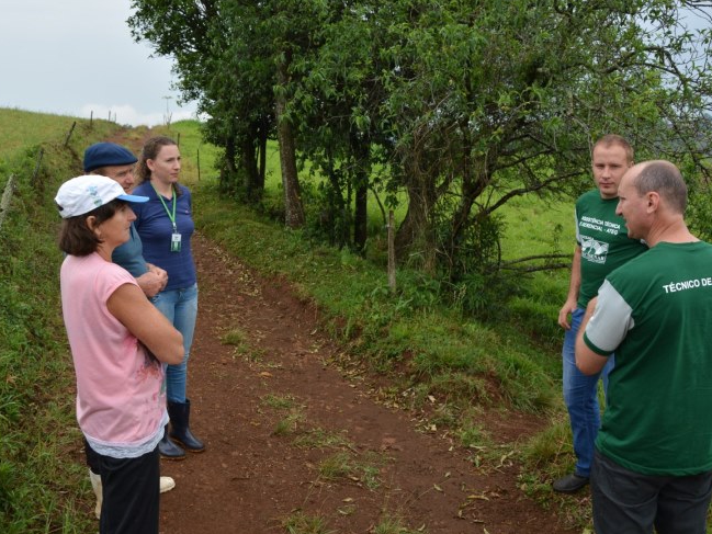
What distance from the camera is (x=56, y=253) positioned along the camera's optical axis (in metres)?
9.15

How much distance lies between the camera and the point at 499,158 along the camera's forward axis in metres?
8.26

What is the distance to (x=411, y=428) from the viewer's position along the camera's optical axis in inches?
225

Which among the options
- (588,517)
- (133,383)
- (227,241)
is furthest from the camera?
(227,241)

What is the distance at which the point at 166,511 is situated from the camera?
4.06 m

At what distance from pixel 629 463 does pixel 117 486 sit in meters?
2.27

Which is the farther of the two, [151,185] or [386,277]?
[386,277]

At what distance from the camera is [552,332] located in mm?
9837

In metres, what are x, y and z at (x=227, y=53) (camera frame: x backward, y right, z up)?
(-12.72, -2.84, 4.74)

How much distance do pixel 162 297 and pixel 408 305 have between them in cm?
401

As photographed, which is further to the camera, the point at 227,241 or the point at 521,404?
the point at 227,241

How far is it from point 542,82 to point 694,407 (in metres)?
5.71

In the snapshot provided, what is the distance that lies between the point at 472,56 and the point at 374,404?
4.36 meters

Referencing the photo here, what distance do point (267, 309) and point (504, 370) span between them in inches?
169

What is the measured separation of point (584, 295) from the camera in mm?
3780

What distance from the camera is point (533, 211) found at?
18.8m

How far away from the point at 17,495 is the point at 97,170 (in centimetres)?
211

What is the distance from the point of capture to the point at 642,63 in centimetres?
680

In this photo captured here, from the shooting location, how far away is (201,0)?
16563 mm

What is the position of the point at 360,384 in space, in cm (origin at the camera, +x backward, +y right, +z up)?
(-668, 5, -137)

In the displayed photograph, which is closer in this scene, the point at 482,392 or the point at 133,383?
the point at 133,383

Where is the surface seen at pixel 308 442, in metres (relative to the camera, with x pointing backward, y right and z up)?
(-5.26, -0.43, -1.61)

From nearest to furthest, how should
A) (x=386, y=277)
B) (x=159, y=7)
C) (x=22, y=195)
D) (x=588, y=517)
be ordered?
(x=588, y=517) → (x=386, y=277) → (x=22, y=195) → (x=159, y=7)
